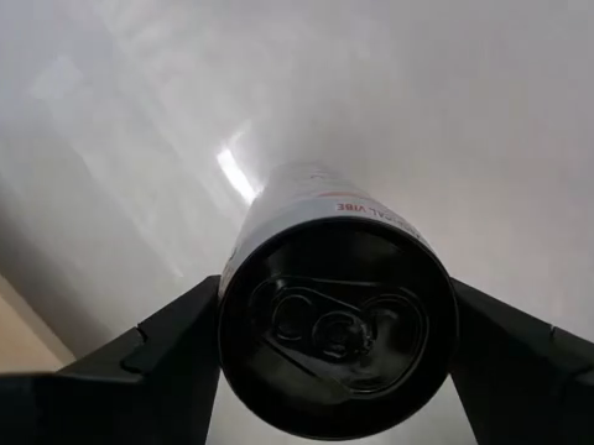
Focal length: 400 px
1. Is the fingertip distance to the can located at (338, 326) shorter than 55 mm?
yes
